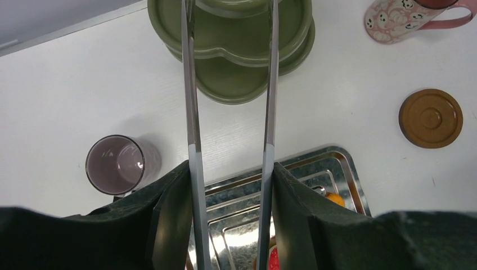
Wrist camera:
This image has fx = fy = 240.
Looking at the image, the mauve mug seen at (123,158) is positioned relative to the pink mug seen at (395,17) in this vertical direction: down.
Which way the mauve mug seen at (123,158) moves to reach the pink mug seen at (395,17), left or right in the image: right.
